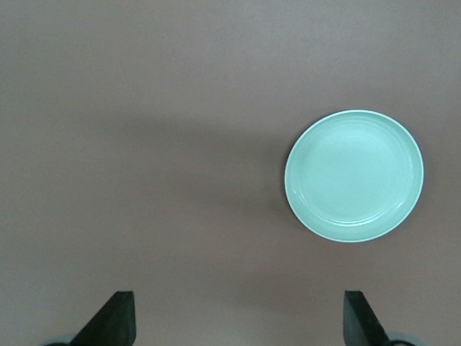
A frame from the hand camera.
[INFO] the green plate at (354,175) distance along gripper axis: 0.365 m
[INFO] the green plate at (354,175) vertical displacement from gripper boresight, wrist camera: Up 0.014 m
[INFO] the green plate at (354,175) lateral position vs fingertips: Right 0.146 m
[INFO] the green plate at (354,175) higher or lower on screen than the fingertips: Higher
